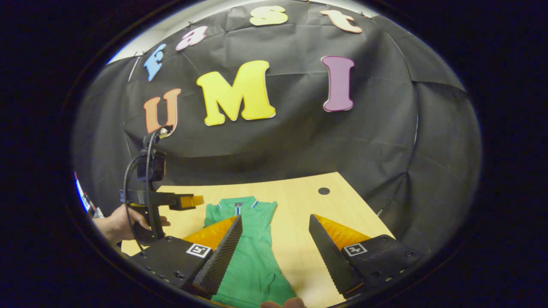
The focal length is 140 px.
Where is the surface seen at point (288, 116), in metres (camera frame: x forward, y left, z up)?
(0.561, -0.059, 0.200)

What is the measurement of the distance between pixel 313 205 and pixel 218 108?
0.63m

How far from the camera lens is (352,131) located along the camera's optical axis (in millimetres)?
581

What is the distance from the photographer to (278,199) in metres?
0.55

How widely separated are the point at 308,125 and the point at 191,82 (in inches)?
25.24

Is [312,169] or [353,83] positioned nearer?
[353,83]

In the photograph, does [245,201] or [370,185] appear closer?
[245,201]

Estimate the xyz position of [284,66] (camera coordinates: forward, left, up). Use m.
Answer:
(0.463, -0.045, 0.449)

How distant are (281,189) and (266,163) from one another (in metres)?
0.17

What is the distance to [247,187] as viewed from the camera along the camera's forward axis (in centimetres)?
64.6

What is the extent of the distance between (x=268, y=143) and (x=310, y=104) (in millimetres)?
278

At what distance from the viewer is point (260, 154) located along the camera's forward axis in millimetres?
655

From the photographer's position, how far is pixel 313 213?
17.95 inches

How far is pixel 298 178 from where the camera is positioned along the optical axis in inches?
26.71

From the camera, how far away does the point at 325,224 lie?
0.11 m

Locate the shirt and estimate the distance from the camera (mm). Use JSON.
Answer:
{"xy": [252, 257], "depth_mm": 294}

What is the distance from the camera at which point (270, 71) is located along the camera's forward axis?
1.562ft

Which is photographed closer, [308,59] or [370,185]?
[308,59]
